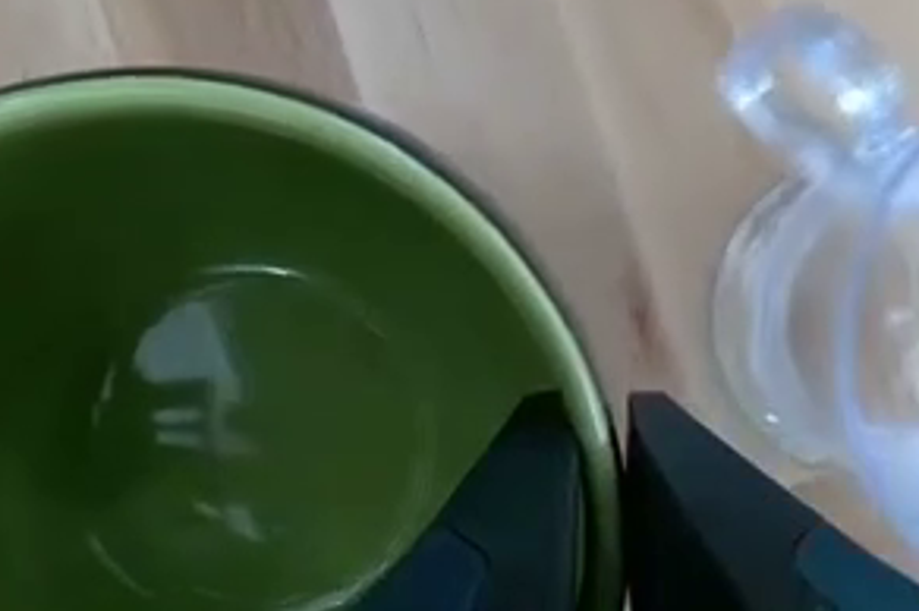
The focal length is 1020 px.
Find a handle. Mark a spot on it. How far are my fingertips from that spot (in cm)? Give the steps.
Where the fingertips would meet: at (608, 442), depth ≈ 10.9 cm
Handle: at (807, 74), depth ≈ 21.3 cm
Ahead = object depth - fingertip depth = 21.3 - 10.9 = 10.4 cm
Right of the fingertips ≈ 5.2 cm
Down from the fingertips ≈ -5.9 cm
Distance = sqrt(ahead^2 + right^2 + down^2) = sqrt(10.4^2 + 5.2^2 + (-5.9)^2) = 13.0 cm
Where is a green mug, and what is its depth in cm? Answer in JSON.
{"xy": [92, 379], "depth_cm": 13.7}
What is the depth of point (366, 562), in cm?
14.2
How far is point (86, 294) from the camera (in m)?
0.129
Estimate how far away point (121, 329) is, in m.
0.136
